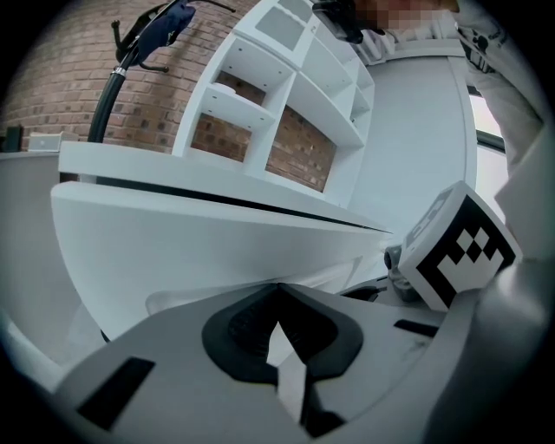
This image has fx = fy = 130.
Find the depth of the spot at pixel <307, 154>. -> about 92 cm
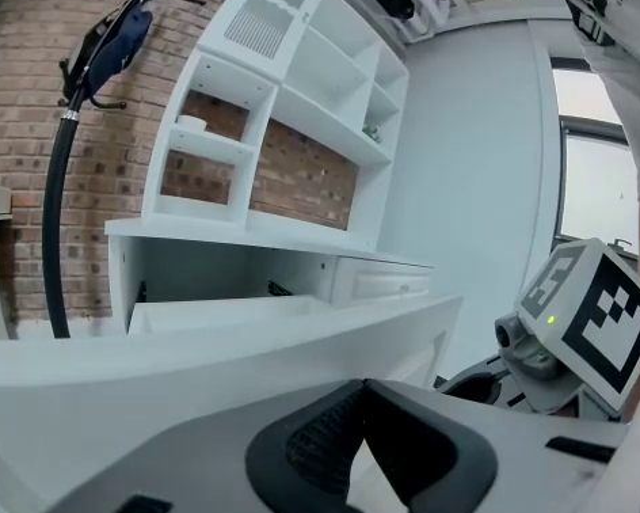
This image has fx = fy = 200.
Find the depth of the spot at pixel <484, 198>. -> about 93 cm
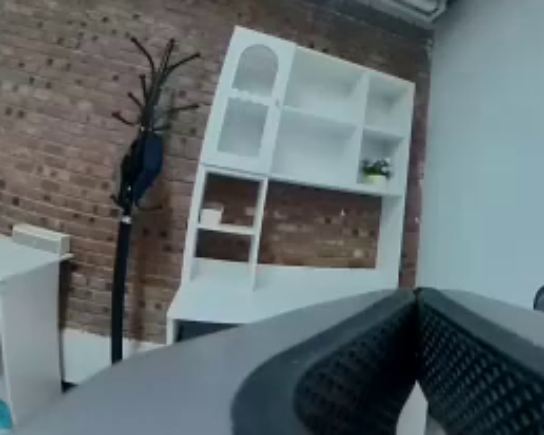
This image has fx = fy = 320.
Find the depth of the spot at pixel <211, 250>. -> about 180 cm
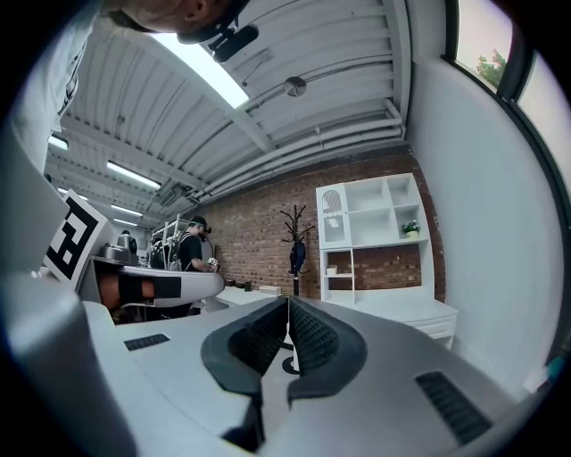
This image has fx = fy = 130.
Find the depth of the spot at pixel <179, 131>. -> about 146 cm
